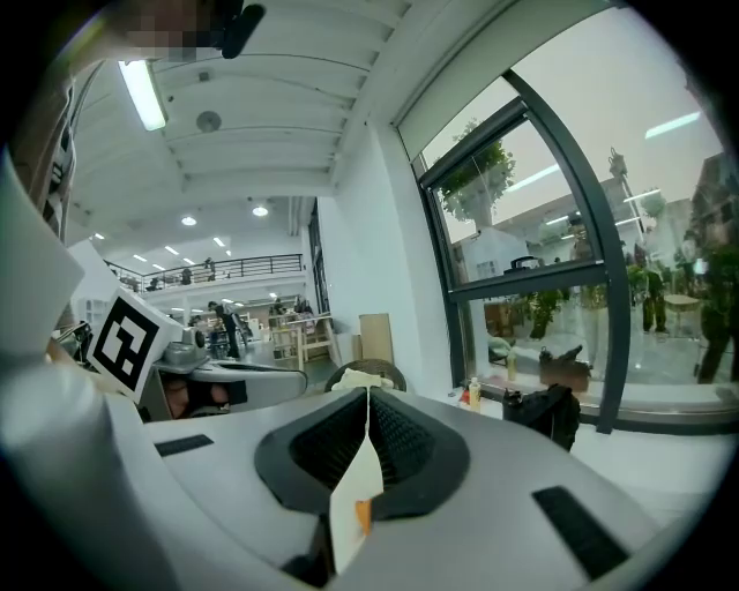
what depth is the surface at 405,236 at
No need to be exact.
Its depth is about 1.04 m.
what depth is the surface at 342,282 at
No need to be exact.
Its depth is about 2.33 m.
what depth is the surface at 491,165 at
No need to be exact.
Its depth is about 0.69 m.
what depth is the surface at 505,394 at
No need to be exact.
Its depth is about 0.60 m.
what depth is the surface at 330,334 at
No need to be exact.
Its depth is about 2.04 m.
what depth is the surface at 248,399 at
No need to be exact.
Its depth is about 0.11 m.
